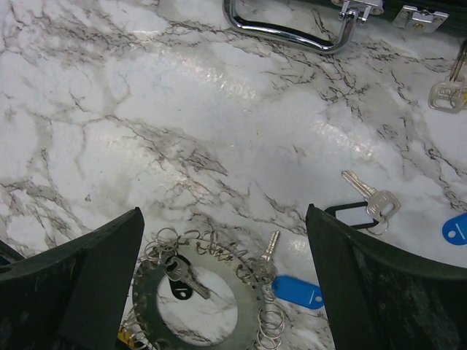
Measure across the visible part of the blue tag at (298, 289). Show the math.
True size ~ 2.2 cm
Endpoints: (294, 303), (302, 280)
Apparent size = sqrt((302 - 294)**2 + (303 - 280)**2) = 24 px
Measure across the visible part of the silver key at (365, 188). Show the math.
True size ~ 5.1 cm
Endpoints: (347, 170), (392, 215)
Apparent size = sqrt((392 - 347)**2 + (215 - 170)**2) = 64 px
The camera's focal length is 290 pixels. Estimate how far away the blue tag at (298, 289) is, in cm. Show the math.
Distance from the camera = focal length * true size / apparent size = 290 * 2.2 / 24 = 26.6 cm
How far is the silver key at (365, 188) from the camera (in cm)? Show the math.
Distance from the camera = focal length * true size / apparent size = 290 * 5.1 / 64 = 23.1 cm
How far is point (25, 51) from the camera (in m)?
0.297
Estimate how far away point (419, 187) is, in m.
0.228
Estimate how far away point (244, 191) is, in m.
0.261
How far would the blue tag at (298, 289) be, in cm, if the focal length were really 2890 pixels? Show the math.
Distance from the camera = focal length * true size / apparent size = 2890 * 2.2 / 24 = 264.9 cm
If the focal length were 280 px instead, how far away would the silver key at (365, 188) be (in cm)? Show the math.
Distance from the camera = focal length * true size / apparent size = 280 * 5.1 / 64 = 22.3 cm
